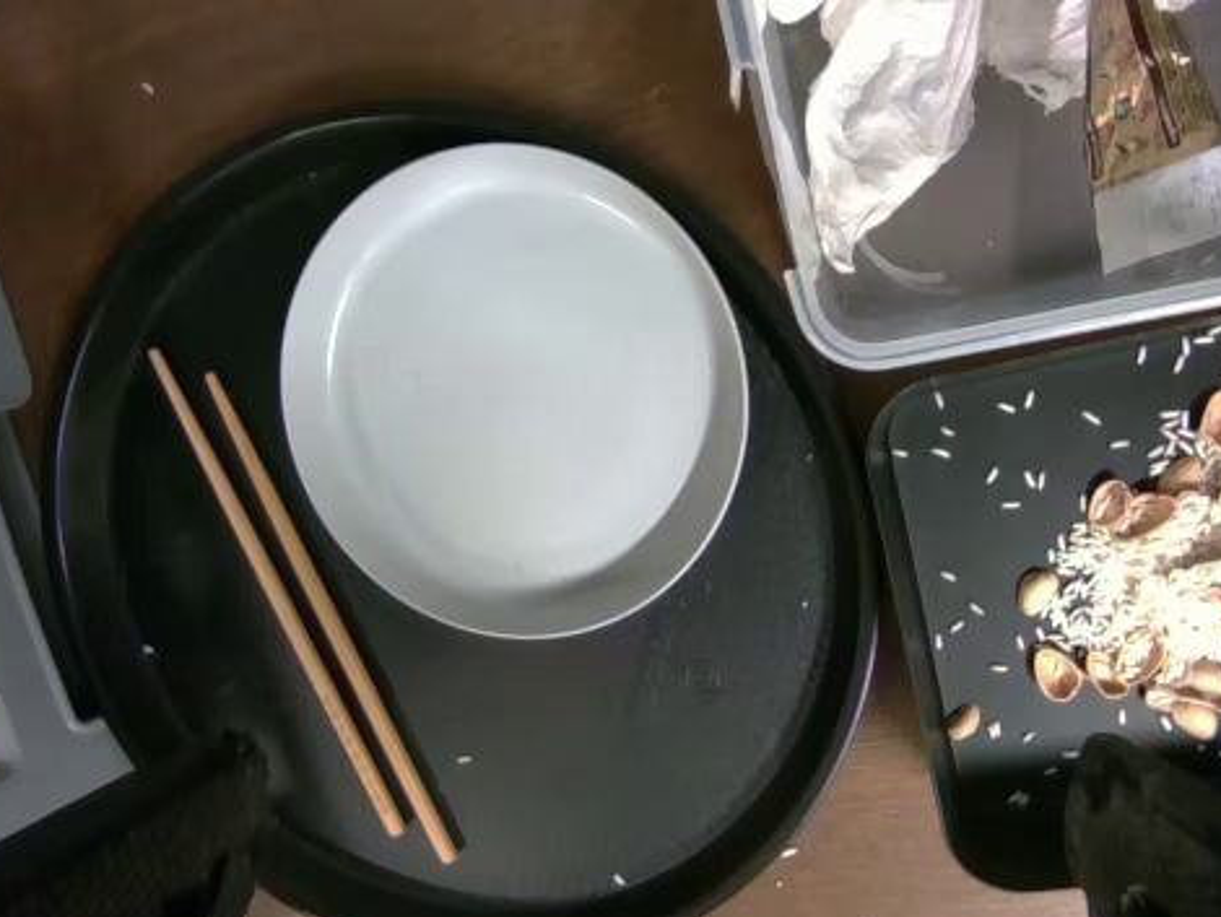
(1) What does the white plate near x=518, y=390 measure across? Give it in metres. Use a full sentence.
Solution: Measured across, the white plate near x=518, y=390 comes to 0.185 metres.
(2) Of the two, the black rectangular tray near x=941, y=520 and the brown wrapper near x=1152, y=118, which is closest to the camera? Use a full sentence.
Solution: Checking the black rectangular tray near x=941, y=520 against the brown wrapper near x=1152, y=118, the one with less depth is the brown wrapper.
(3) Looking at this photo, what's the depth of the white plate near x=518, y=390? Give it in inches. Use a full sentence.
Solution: The white plate near x=518, y=390 sits 13.2 inches from the camera.
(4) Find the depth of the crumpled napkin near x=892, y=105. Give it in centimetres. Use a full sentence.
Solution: Along the camera's viewing axis, the crumpled napkin near x=892, y=105 is 27.5 centimetres out.
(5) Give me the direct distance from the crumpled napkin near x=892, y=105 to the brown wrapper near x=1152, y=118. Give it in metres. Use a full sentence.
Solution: The distance of the crumpled napkin near x=892, y=105 from the brown wrapper near x=1152, y=118 is about 0.082 metres.
